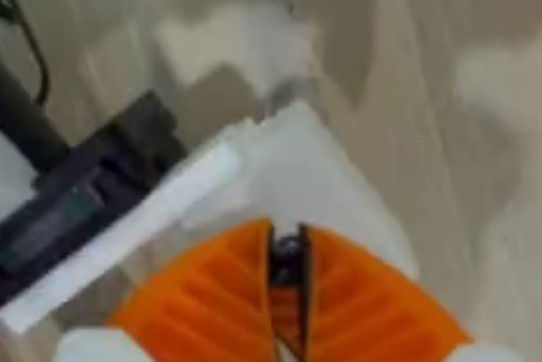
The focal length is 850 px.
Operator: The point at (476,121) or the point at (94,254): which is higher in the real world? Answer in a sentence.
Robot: It's the point at (94,254).
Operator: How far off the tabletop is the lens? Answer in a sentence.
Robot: The camera is at 38.2 centimetres.
